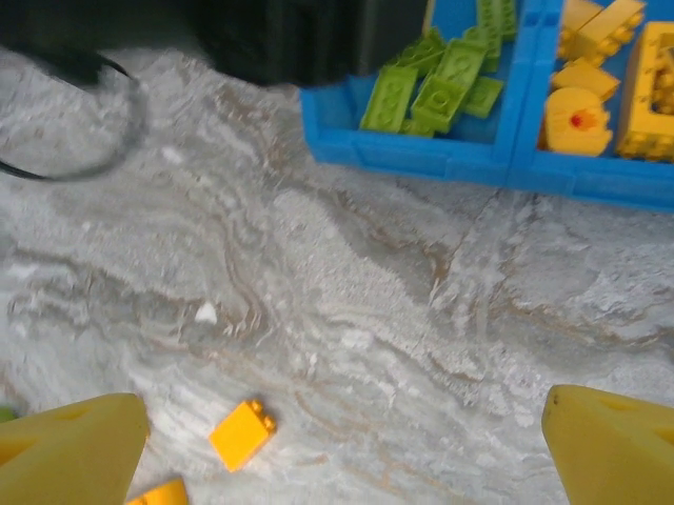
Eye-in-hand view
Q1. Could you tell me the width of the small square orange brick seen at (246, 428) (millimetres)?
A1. About 43 millimetres, judging by the image.

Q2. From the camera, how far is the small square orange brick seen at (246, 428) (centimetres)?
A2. That's 29.8 centimetres.

